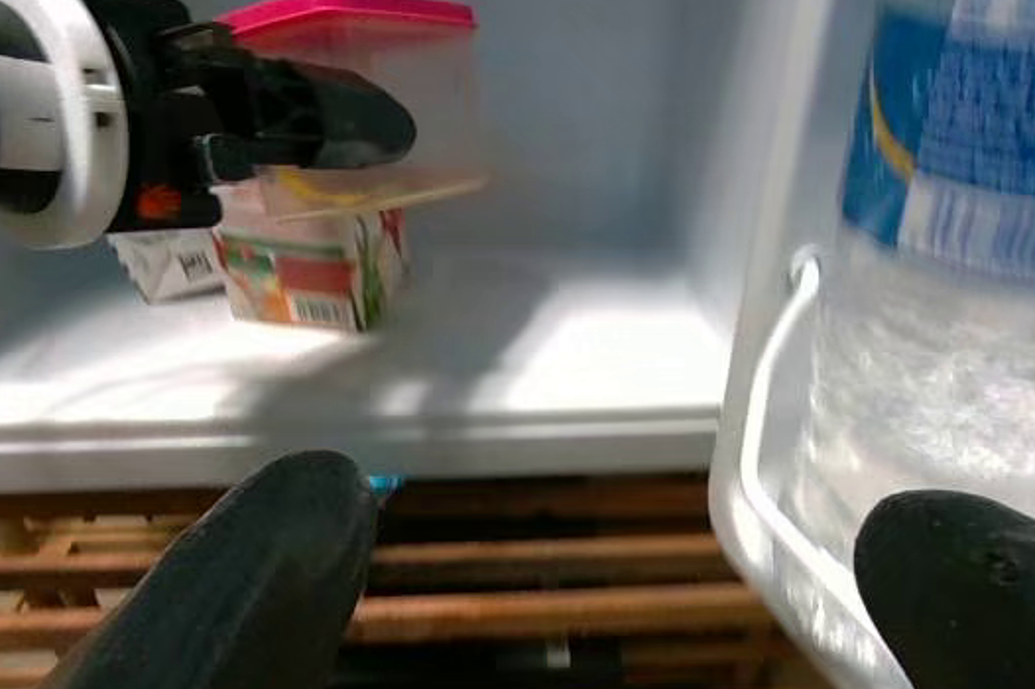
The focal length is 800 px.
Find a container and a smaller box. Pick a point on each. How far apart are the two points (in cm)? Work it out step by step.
Container: pixel (408, 42), depth ≈ 29.0 cm
Smaller box: pixel (329, 270), depth ≈ 35.0 cm
Gap across the image ≈ 8.4 cm
Depth gap = 35.0 − 29.0 = 6.0 cm
Straight-line distance = √(gap across the image² + depth gap²) = √(8.4² + 6.0²) = 10.3 cm
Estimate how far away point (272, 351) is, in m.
0.345
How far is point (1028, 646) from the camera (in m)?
0.069
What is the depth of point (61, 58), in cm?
18.3
